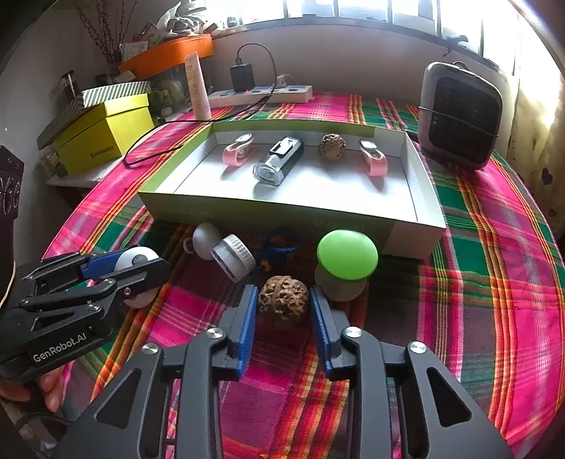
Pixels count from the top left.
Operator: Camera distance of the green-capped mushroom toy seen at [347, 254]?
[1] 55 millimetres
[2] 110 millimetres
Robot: 2
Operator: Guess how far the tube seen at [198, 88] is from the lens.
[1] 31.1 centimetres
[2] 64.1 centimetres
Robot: 1
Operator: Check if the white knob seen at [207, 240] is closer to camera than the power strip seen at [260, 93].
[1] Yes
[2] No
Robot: 1
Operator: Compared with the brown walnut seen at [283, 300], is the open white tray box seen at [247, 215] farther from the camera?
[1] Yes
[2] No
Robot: 1
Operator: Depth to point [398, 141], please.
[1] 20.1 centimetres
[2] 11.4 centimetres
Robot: 1
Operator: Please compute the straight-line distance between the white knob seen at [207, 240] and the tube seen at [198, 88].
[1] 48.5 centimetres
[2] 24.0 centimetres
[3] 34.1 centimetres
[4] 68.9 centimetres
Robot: 3
